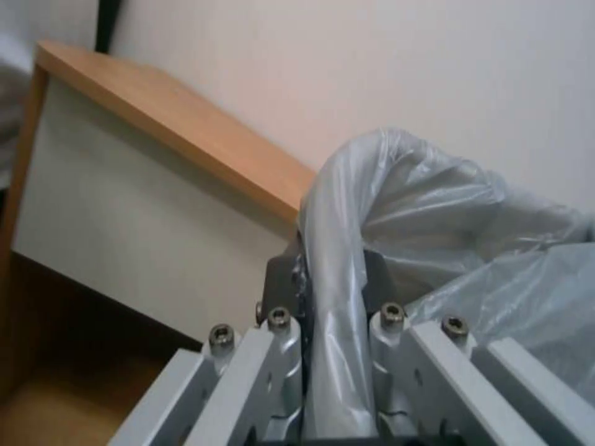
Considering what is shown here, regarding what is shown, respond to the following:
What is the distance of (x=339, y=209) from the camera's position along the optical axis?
4.72 inches

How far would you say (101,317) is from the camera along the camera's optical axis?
0.594 meters

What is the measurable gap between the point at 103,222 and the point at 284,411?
1.003 ft

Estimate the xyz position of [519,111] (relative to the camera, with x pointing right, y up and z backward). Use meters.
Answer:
(0.453, 0.178, -0.604)

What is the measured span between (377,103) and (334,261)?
0.569 meters

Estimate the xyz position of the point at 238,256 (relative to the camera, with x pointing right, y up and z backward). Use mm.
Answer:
(-66, -25, -343)

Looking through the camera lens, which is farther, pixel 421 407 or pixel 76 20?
pixel 76 20

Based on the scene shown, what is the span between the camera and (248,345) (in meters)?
0.086

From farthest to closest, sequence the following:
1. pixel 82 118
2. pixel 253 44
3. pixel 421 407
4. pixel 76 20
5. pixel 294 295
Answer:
pixel 253 44 > pixel 76 20 > pixel 82 118 > pixel 294 295 > pixel 421 407

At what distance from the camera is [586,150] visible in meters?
0.625

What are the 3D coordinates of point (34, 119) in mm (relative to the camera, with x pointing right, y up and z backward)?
(-255, 79, -287)

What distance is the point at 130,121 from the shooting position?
11.27 inches

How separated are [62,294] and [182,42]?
1.279 ft

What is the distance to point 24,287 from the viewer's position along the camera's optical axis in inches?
14.00

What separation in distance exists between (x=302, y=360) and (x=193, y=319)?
0.940 ft

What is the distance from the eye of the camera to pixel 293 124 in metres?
0.622

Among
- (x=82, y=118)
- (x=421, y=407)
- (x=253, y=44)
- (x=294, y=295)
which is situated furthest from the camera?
(x=253, y=44)

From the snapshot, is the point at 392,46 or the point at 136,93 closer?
the point at 136,93

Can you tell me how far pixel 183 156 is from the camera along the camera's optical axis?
1.023ft

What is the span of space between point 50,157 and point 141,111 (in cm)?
10.6

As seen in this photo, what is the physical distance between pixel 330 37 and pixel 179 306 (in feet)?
1.548

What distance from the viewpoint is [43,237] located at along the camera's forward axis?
31.7 centimetres

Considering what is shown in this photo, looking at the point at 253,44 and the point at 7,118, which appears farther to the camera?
the point at 253,44
